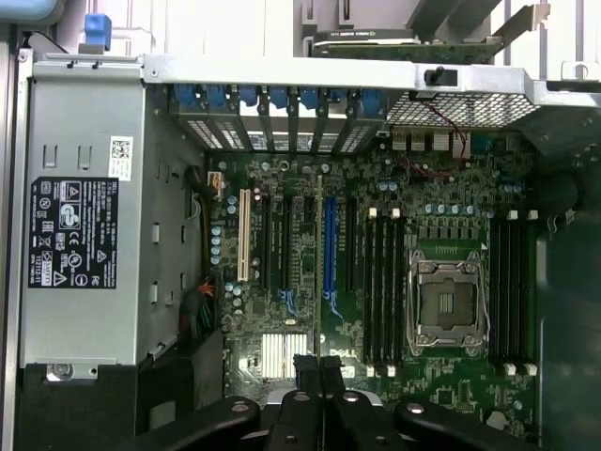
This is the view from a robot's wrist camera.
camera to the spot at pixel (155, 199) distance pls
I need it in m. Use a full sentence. The range from the camera to the spot at pixel (155, 199) is 0.237 m.
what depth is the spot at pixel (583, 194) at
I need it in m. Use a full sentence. From the viewpoint of this photo, the spot at pixel (583, 194) is 0.310 m away.
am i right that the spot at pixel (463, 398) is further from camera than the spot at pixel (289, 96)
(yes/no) yes
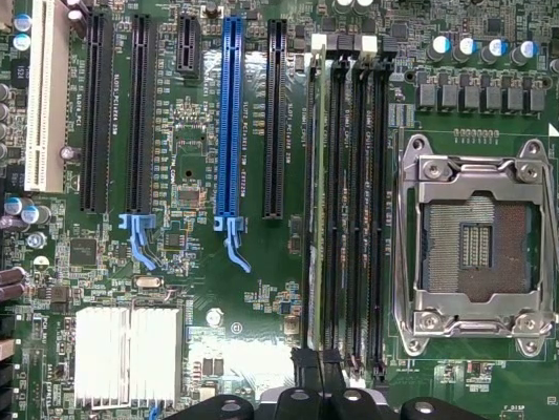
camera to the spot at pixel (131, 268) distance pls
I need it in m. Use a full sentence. The range from the camera to the spot at pixel (131, 268) is 0.195 m.
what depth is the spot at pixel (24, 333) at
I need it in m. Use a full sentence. From the viewpoint of this photo, the spot at pixel (24, 333) is 0.195 m away.
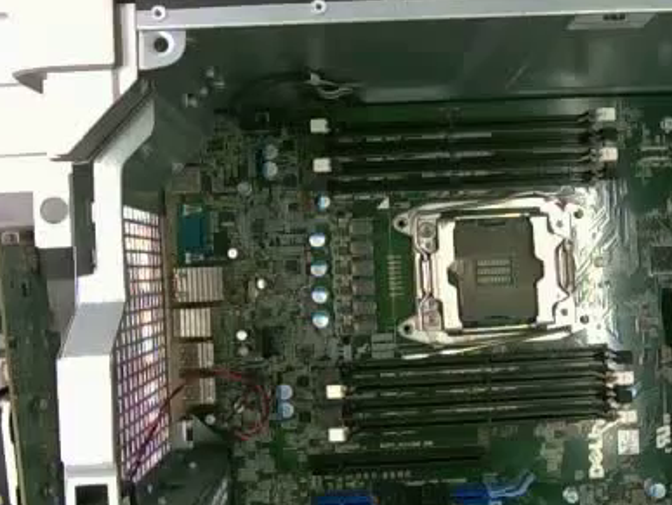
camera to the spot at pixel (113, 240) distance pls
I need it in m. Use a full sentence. The range from the camera to the spot at pixel (113, 240) is 0.231 m.
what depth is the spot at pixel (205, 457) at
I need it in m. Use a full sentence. From the viewpoint of this photo, the spot at pixel (205, 457) is 0.344 m away.
